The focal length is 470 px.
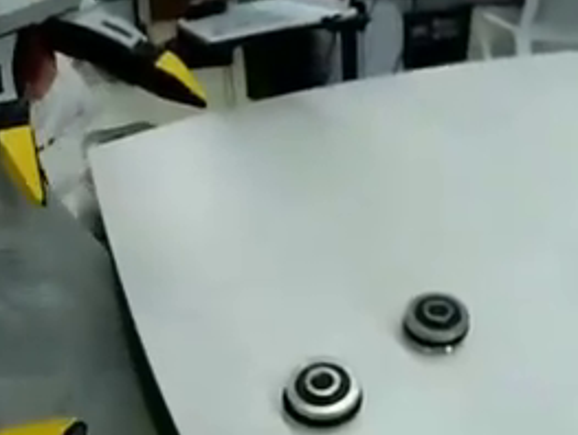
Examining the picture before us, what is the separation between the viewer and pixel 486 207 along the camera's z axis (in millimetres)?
412

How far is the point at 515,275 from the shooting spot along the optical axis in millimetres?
330

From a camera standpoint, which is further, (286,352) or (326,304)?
(326,304)

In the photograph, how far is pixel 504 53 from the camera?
176.8 cm

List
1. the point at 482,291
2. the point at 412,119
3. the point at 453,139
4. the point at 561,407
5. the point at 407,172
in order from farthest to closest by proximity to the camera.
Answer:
the point at 412,119, the point at 453,139, the point at 407,172, the point at 482,291, the point at 561,407

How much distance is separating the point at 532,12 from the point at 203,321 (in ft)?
6.059

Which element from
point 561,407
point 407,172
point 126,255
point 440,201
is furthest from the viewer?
point 407,172

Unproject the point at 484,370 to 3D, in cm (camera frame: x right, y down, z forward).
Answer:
(11.9, 9.7, 26.0)

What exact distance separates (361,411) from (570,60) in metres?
1.058

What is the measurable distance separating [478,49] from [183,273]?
209.9cm

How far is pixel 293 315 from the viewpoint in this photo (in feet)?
1.039

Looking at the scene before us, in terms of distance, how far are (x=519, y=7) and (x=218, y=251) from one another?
2.195 meters

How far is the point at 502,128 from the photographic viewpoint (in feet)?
1.874

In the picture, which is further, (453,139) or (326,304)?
(453,139)

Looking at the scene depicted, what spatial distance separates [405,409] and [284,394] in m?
0.069

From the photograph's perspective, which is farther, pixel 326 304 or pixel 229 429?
pixel 326 304

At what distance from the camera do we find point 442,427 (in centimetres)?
23.1

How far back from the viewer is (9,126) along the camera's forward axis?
0.785 ft

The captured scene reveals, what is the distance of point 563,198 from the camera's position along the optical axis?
41.7 cm

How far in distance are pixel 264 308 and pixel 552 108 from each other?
1.908ft

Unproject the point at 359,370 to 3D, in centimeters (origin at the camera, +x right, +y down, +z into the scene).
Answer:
(4.1, 9.4, 27.3)

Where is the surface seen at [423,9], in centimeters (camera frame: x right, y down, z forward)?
(61.9, -99.2, 198.9)

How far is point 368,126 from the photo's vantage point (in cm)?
59.1
